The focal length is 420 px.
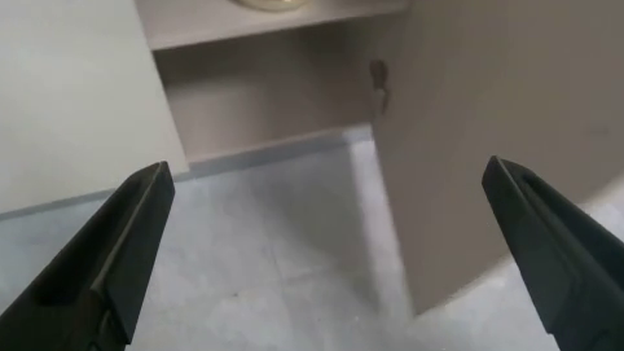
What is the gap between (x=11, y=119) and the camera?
0.571 metres

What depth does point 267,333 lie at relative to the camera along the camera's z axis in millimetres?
774

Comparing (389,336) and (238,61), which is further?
(238,61)

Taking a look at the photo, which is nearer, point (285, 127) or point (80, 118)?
point (80, 118)

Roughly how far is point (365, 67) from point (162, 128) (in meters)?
0.425

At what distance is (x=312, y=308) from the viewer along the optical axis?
0.805m

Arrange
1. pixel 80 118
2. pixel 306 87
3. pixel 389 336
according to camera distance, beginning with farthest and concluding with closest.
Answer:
1. pixel 306 87
2. pixel 389 336
3. pixel 80 118

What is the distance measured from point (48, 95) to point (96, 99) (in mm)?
60

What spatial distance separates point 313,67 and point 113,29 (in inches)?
19.75

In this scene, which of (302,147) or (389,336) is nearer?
(389,336)

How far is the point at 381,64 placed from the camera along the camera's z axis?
2.584 ft

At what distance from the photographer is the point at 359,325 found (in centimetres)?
80.0

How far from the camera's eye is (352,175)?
0.961 m

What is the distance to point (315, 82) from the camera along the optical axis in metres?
0.921

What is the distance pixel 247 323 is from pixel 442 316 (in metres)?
0.383

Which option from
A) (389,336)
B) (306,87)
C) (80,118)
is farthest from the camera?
(306,87)

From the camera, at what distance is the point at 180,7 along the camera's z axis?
0.581m

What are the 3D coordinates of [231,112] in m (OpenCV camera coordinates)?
(-0.170, -0.132, 0.871)

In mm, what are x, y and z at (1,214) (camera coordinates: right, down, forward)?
(-634, 79, 817)

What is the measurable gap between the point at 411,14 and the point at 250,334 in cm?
62.4

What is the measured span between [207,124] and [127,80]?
0.279 metres

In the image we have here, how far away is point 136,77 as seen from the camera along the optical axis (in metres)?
0.576

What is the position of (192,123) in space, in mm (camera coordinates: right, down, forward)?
(-245, -105, 848)
